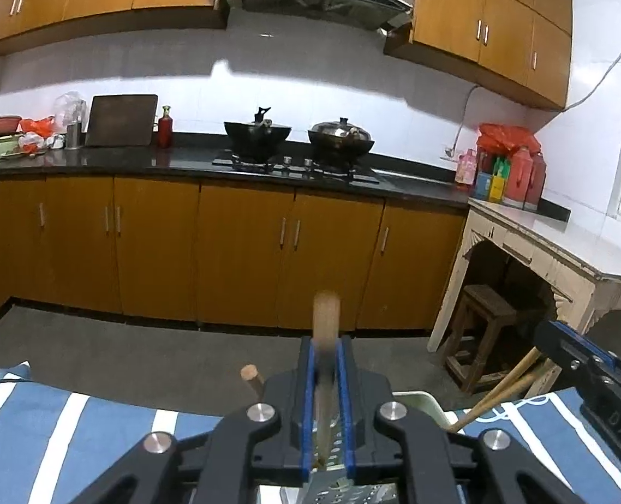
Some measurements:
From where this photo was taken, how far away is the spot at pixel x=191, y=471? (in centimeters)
5.5 cm
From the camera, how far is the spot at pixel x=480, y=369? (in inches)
48.8 in
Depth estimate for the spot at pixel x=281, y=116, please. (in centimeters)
173.1 cm
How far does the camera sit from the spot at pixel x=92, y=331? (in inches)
52.7 in
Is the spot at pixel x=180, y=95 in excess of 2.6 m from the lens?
No
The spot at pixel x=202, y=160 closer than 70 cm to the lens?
No
